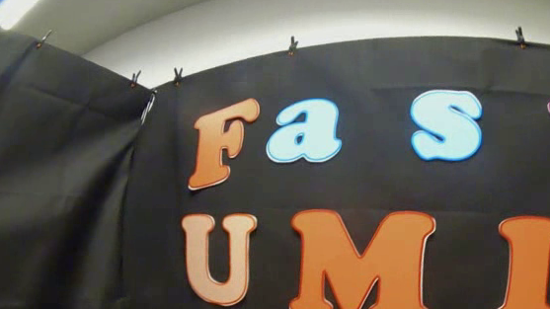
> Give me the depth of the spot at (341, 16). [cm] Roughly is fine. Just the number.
139
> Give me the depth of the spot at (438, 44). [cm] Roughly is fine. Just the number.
96
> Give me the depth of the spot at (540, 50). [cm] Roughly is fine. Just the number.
80
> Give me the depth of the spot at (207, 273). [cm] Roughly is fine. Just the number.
97
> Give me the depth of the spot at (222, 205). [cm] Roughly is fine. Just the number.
105
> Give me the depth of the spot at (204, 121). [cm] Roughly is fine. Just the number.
128
